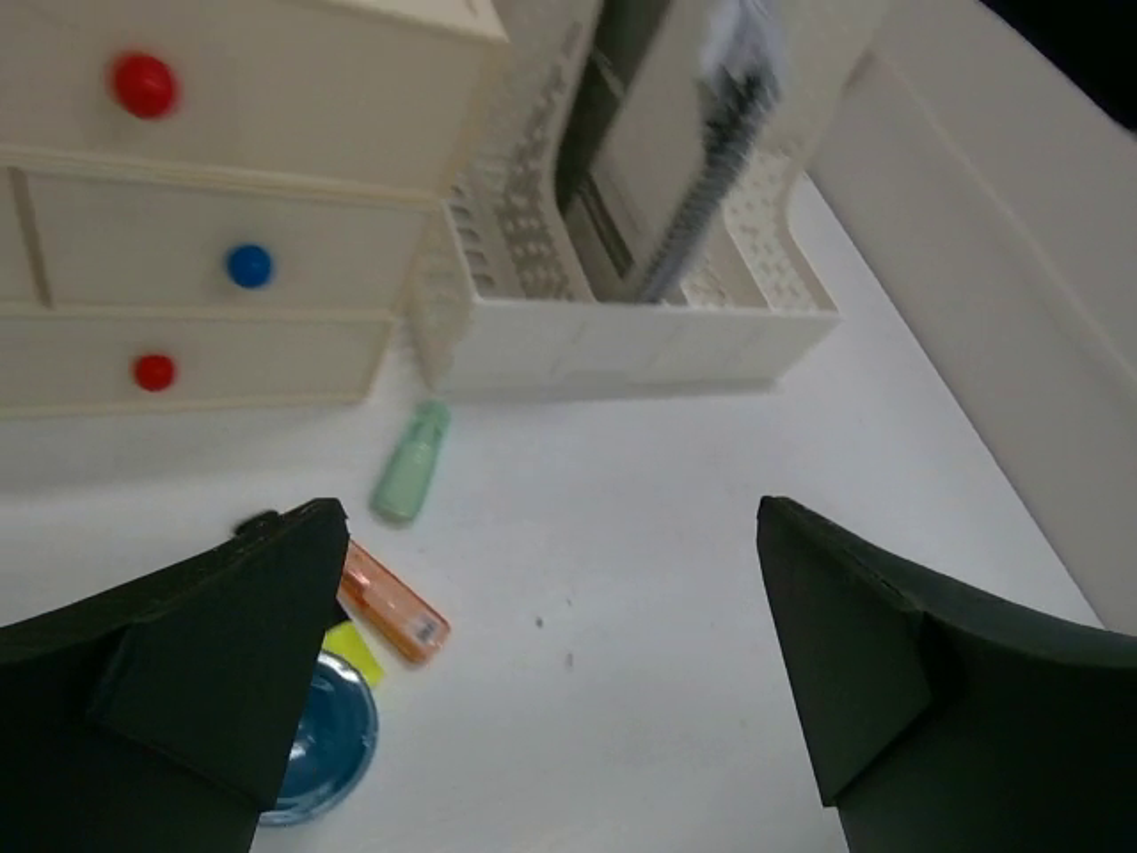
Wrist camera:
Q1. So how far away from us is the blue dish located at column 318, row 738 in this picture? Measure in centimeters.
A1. Looks like 26.0 centimeters.

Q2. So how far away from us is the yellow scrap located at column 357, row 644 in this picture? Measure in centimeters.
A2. Looks like 34.0 centimeters.

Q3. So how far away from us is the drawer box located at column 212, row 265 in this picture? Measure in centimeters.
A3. Looks like 29.6 centimeters.

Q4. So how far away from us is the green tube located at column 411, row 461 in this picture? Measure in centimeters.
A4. Looks like 41.0 centimeters.

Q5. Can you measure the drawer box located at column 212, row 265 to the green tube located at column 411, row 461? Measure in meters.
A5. Approximately 0.155 meters.

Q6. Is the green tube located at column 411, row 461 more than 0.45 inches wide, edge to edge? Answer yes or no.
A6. Yes

